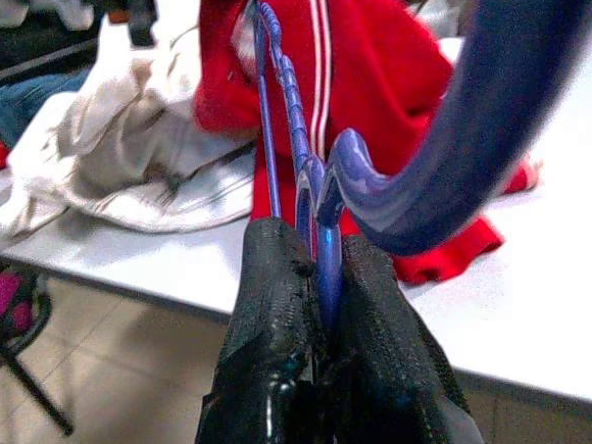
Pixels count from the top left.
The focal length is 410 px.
Operator: Pick the nearer of point (36, 263) and point (459, 266). Use a full sentence.
Robot: In the depth comparison of point (36, 263) and point (459, 266), the closer one is point (459, 266).
Operator: How much greater is the camera distance to point (158, 132) than to point (378, 116)? A rough figure will do. Use a full sentence.
Robot: How much farther point (158, 132) is than point (378, 116) from the camera: 88 mm.
Operator: What distance separates point (318, 46) from the camera? A rough figure will do. Tell me briefly.
Robot: The distance from the camera to point (318, 46) is 217 mm.
